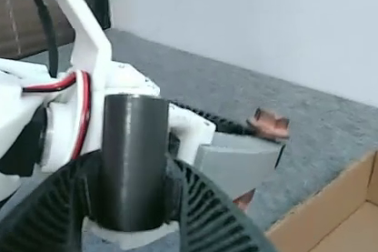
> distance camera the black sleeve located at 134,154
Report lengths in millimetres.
113 millimetres
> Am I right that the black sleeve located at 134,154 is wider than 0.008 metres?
Yes
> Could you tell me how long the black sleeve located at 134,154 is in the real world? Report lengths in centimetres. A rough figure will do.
4 centimetres
